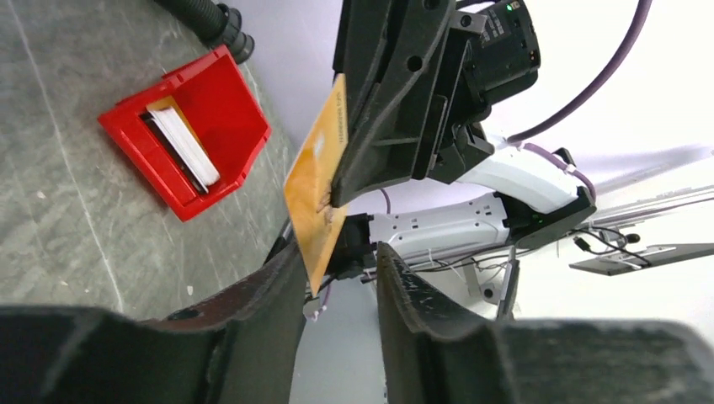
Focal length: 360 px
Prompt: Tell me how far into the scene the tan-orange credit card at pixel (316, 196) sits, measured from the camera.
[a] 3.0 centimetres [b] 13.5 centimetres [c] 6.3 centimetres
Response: b

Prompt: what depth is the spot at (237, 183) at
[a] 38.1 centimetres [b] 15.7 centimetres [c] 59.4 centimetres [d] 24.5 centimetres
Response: a

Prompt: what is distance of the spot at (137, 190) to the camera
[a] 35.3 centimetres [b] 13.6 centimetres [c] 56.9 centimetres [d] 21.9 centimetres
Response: a

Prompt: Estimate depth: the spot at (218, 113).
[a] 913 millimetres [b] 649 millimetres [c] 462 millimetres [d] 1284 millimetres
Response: c

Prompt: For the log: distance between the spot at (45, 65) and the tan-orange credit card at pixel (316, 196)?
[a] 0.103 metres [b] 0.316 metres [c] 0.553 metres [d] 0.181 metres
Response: b

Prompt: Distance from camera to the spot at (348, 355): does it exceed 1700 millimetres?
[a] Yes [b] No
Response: b

